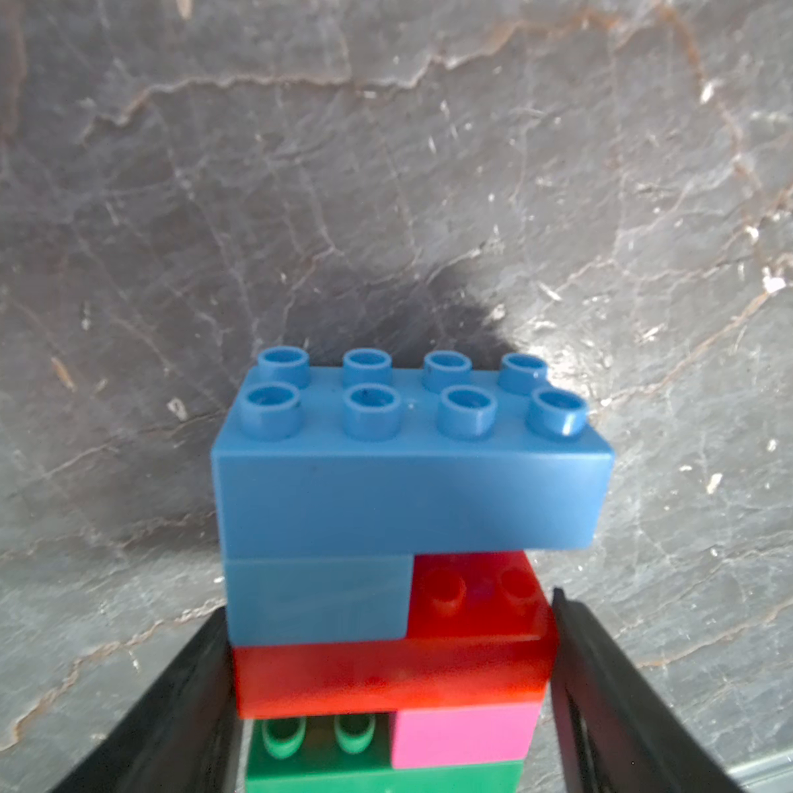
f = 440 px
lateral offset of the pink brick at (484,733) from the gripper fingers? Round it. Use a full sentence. The off-center distance of the pink brick at (484,733) from the gripper centerline is 0.02m right.
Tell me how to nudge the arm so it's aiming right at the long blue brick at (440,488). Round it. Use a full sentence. The gripper is lined up with the long blue brick at (440,488) once it moves 0.01m right and 0.04m up.
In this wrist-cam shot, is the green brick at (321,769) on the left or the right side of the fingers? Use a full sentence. In this image, the green brick at (321,769) sits on the gripper's left.
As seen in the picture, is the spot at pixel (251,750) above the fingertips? No.
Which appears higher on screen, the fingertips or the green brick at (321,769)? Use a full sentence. The fingertips are higher in the picture.
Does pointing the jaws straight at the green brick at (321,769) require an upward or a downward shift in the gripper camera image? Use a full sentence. For the fingers to point right at the green brick at (321,769), the wrist-cam view says move down.
